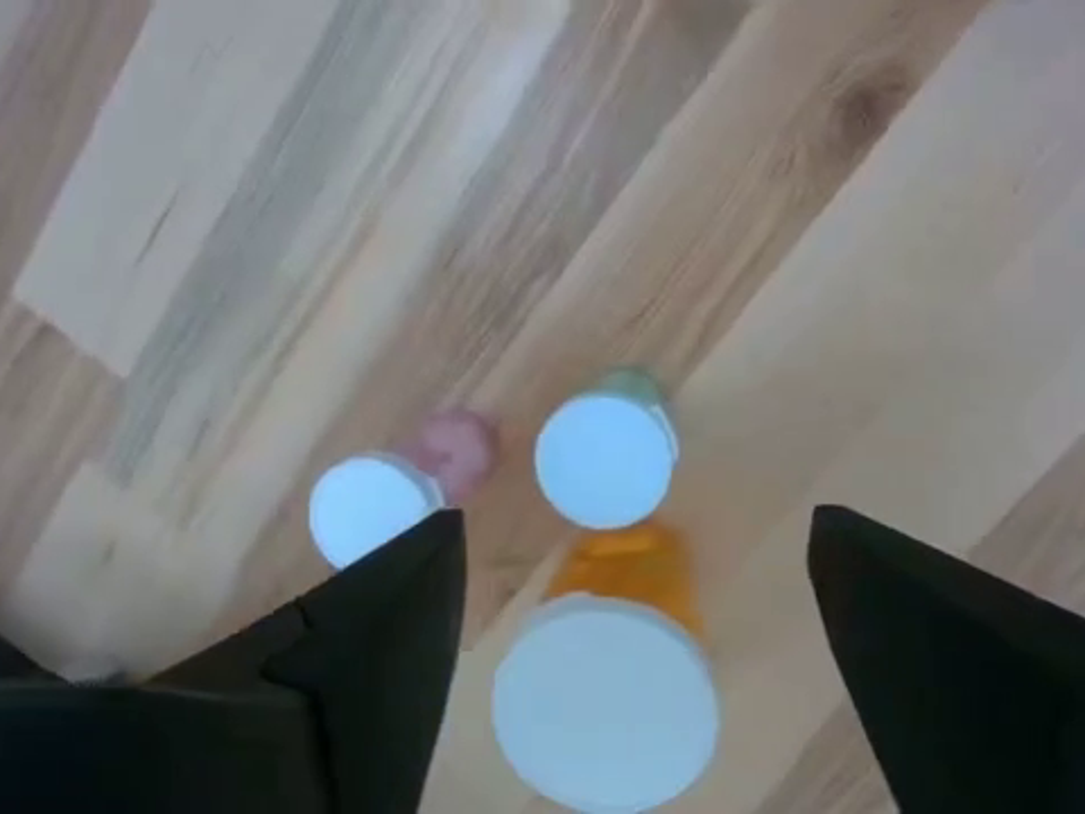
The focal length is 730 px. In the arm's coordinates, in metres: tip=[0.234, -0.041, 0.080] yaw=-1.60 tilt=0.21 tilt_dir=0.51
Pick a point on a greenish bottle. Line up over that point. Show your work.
Greenish bottle: pixel (606, 455)
Going straight down, the gripper lands at: (641, 489)
Offset right in the picture ≈ -0.006 m
Offset up in the picture ≈ 0.006 m
Picture right, in the arm's axes = (cos(yaw), sin(yaw)) = (cos(-1.60), sin(-1.60)) = (-0.029, -1.000)
Picture up, in the arm's axes = (-sin(yaw), cos(yaw)) = (1.000, -0.029)
Move = offset right × picture right + offset up × picture up = -0.006 × (-0.029, -1.000) + 0.006 × (1.000, -0.029) = (0.006, 0.006) m
Goal = tip + move = (0.234, -0.041) + (0.006, 0.006) = (0.240, -0.035) m
Length of the move = √(0.006² + 0.006²) = 0.008 m
Lined up before moving (within 0.02 m)? 0.008 < 0.02, so yes
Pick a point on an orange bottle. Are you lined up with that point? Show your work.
Orange bottle: pixel (609, 681)
Going straight down, the gripper lands at: (641, 489)
Offset right in the picture ≈ -0.006 m
Offset up in the picture ≈ -0.038 m
Picture right, in the arm's axes = (cos(yaw), sin(yaw)) = (cos(-1.60), sin(-1.60)) = (-0.029, -1.000)
Picture up, in the arm's axes = (-sin(yaw), cos(yaw)) = (1.000, -0.029)
Move = offset right × picture right + offset up × picture up = -0.006 × (-0.029, -1.000) + (-0.038) × (1.000, -0.029) = (-0.038, 0.007) m
Goal = tip + move = (0.234, -0.041) + (-0.038, 0.007) = (0.196, -0.034) m
Length of the move = √((-0.038)² + 0.007²) = 0.039 m
Lined up (within 0.02 m)? 0.039 ≥ 0.02, so no
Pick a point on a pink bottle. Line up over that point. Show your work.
Pink bottle: pixel (385, 503)
Going straight down, the gripper lands at: (641, 489)
Offset right in the picture ≈ -0.051 m
Offset up in the picture ≈ -0.004 m
Picture right, in the arm's axes = (cos(yaw), sin(yaw)) = (cos(-1.60), sin(-1.60)) = (-0.029, -1.000)
Picture up, in the arm's axes = (-sin(yaw), cos(yaw)) = (1.000, -0.029)
Move = offset right × picture right + offset up × picture up = -0.051 × (-0.029, -1.000) + (-0.004) × (1.000, -0.029) = (-0.003, 0.051) m
Goal = tip + move = (0.234, -0.041) + (-0.003, 0.051) = (0.231, 0.010) m
Length of the move = √((-0.003)² + 0.051²) = 0.051 m
Lined up before moving (within 0.02 m)? 0.051 ≥ 0.02, so no
